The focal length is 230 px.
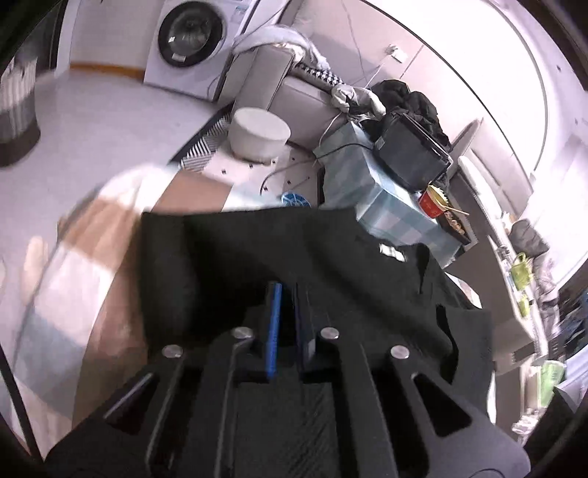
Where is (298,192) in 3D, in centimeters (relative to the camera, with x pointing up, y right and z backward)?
(21.7, 6.3, -123.5)

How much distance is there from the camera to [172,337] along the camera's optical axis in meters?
0.136

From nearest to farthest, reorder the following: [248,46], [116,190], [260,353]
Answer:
[260,353] < [116,190] < [248,46]

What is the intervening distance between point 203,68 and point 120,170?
1.043 metres

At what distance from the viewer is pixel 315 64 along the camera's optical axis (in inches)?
49.47

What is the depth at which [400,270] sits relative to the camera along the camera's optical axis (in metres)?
0.304

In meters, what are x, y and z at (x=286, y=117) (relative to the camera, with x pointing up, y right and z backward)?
(0.748, -0.007, -1.351)

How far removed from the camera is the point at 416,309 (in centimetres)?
25.2

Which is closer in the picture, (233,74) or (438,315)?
(438,315)

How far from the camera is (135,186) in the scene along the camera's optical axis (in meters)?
0.209

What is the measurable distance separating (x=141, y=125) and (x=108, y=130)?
8.85 inches

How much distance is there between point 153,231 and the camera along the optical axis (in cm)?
17.8

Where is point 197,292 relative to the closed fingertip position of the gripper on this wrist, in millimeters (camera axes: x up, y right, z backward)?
(-14, -72, -37)

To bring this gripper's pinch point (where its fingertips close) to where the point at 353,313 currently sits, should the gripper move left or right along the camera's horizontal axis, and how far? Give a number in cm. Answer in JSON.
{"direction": "right", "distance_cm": 7.0}

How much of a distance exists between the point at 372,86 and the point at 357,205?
56.31 inches

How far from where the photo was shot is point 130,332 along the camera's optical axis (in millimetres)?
126

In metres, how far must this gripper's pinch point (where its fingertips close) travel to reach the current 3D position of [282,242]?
0.105

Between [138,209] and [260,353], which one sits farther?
[138,209]

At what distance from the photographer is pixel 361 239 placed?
0.975ft

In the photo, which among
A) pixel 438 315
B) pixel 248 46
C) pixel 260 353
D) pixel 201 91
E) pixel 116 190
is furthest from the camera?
pixel 201 91

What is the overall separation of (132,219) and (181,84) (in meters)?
1.781

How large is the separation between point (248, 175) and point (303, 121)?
0.567 meters

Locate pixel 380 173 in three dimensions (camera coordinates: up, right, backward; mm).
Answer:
(238, 381, -854)

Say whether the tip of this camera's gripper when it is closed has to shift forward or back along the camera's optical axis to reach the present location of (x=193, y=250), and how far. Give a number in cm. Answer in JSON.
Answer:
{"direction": "forward", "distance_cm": 5.7}

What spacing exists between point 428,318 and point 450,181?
266.9 centimetres

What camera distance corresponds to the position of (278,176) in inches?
49.41

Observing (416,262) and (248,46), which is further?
(248,46)
